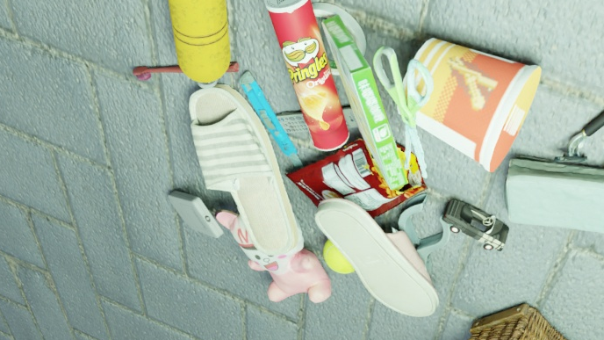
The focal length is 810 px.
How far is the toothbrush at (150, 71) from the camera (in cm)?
112.9
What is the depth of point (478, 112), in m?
0.83
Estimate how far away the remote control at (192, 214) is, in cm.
132.7
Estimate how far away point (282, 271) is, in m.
1.25
